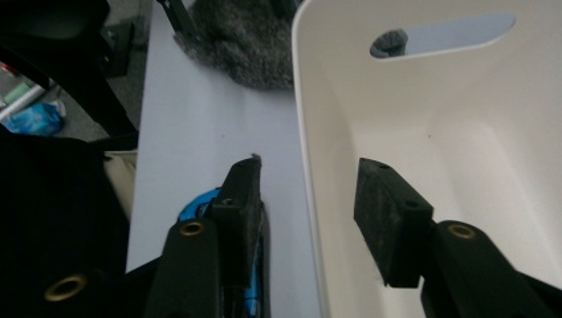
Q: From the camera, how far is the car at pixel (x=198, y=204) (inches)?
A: The distance between the lens and the car at pixel (x=198, y=204) is 9.3 in.
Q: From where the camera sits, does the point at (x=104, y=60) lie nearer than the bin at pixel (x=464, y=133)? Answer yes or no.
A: No
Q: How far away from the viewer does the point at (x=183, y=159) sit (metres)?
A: From where the picture was taken, the point at (x=183, y=159) is about 0.276 m away.
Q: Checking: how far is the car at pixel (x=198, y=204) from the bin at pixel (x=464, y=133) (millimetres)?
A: The real-world distance between the car at pixel (x=198, y=204) and the bin at pixel (x=464, y=133) is approximately 238 mm.
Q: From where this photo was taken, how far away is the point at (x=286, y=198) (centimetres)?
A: The depth of the point at (x=286, y=198) is 25.0 cm.
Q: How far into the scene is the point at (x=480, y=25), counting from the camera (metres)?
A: The point at (x=480, y=25) has a depth from the camera of 0.296 m.
